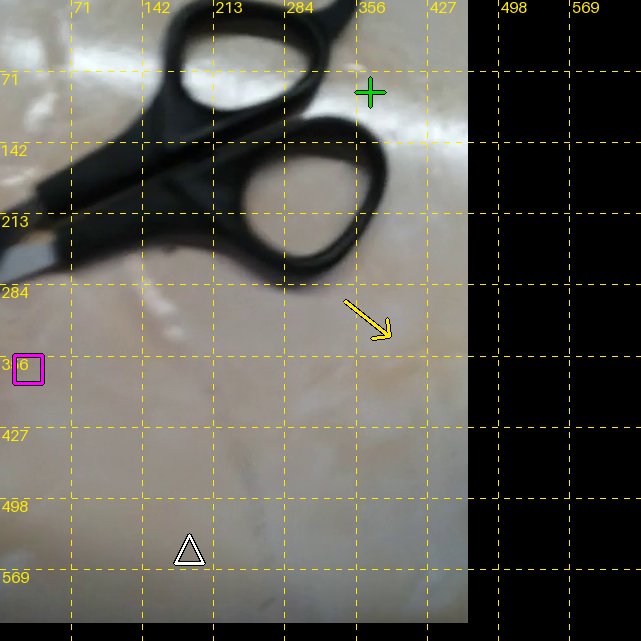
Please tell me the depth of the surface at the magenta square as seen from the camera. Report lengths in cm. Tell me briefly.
Close to 11.1 cm.
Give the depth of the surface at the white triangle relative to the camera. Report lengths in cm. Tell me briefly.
I'd estimate 11.0 cm.
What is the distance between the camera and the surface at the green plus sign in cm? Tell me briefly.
11.4 cm.
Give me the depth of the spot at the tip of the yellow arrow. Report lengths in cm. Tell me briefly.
It's about 11.2 cm away.
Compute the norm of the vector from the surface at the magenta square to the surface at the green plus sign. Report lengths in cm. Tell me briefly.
8.2 cm
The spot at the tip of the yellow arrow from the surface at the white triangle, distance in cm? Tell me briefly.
~5.3 cm
